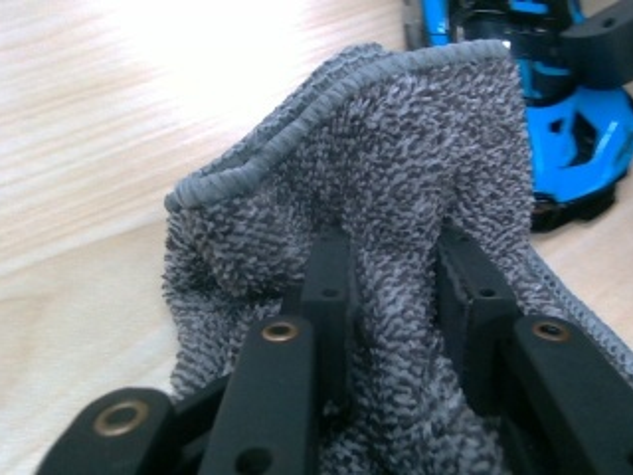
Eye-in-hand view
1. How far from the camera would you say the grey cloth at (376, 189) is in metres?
0.087
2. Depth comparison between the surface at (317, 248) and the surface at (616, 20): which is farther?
surface at (616, 20)
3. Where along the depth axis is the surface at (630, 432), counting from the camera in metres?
0.045
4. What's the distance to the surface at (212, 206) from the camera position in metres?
0.087
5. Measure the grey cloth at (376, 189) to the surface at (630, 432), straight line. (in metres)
0.057
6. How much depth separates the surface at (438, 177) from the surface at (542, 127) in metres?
0.035
